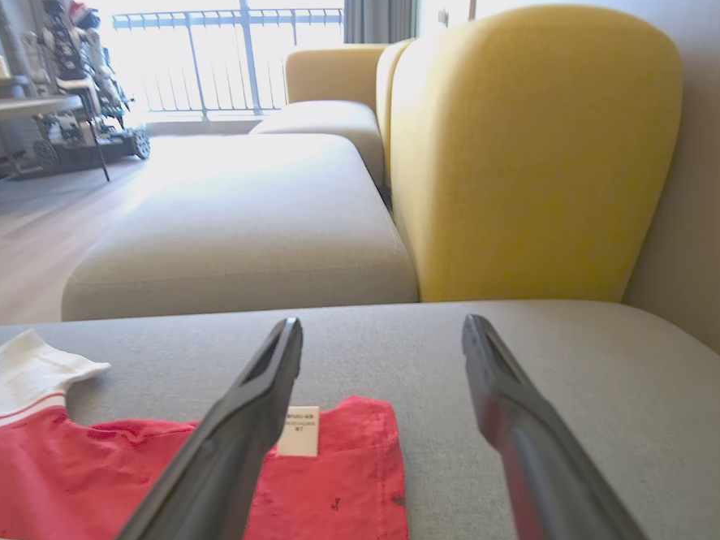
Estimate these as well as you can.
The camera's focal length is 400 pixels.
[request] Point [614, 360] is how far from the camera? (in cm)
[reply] 36.6
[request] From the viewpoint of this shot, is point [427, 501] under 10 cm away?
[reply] nope
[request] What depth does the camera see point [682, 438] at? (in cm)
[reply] 28.5
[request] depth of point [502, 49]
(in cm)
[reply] 45.7
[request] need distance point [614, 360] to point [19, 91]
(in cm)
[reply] 323.7
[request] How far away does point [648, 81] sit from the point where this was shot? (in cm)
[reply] 43.4
